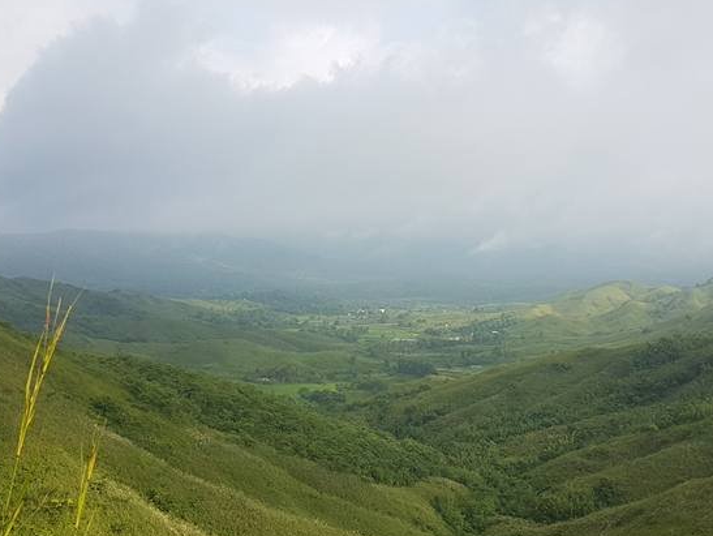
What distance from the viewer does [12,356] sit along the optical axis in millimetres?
72717

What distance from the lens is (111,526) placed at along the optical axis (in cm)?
4429

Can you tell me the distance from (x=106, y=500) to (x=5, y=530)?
152 feet

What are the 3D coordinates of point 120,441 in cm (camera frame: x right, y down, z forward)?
(-2277, 1690, 6364)

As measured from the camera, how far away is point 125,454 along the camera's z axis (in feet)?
200

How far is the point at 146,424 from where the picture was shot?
242 feet

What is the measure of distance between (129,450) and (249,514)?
528 inches

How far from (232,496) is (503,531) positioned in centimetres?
3668

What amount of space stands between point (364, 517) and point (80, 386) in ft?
121

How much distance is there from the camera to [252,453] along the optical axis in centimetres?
7984

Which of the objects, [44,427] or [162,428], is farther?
[162,428]

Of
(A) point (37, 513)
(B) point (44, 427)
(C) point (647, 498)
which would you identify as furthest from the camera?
(C) point (647, 498)

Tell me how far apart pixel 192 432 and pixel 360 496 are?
22.1 meters

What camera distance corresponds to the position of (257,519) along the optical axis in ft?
189

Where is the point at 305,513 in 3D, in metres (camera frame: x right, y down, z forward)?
(-5.11, 25.82, 67.54)

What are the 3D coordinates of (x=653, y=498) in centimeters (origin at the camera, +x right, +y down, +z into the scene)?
(3452, 2670, 7108)

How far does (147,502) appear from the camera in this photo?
52.7 meters

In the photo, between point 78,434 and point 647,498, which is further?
point 647,498

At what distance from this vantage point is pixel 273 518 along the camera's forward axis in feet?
193

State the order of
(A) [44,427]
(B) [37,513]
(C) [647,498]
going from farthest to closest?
(C) [647,498] > (A) [44,427] > (B) [37,513]

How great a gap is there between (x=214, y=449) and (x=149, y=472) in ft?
49.7

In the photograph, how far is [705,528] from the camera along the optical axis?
2298 inches

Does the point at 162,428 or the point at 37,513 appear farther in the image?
the point at 162,428
